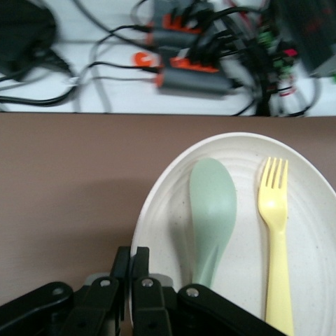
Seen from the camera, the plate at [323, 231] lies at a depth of 205 mm.
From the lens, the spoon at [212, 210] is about 174 mm away.
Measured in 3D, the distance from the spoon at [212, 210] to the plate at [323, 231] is 93 mm.
